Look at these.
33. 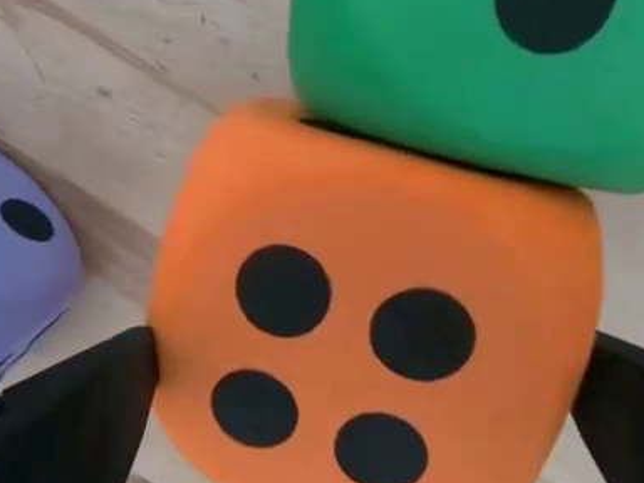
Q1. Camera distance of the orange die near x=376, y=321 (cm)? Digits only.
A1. 8.9

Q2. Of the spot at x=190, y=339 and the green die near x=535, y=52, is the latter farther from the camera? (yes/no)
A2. No

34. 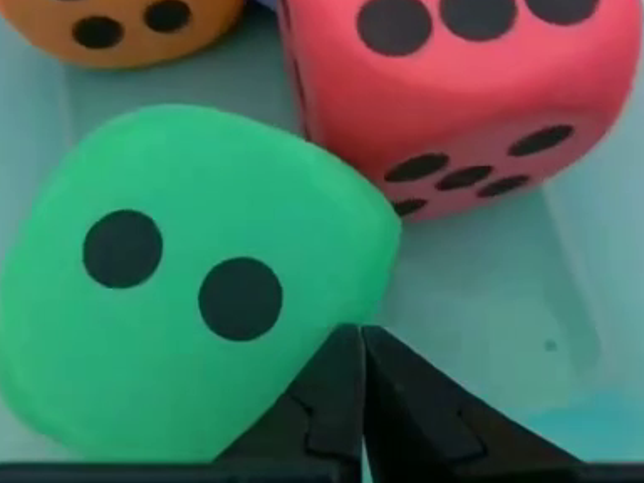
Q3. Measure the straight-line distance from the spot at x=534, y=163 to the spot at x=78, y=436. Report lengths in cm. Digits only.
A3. 11.6

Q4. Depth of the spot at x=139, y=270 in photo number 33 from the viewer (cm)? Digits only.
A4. 17.1

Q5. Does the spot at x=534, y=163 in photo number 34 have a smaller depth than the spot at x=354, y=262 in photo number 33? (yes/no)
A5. No

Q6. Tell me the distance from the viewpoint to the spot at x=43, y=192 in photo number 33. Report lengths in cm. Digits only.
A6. 16.6

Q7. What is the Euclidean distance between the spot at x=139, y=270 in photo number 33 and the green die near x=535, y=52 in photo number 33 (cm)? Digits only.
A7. 13.6

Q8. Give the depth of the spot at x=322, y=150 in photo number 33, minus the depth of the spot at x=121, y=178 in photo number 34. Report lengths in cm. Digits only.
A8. -2.3

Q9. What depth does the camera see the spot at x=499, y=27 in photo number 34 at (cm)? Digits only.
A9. 10.1

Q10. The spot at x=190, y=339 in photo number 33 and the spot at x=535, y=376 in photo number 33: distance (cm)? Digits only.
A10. 5.8

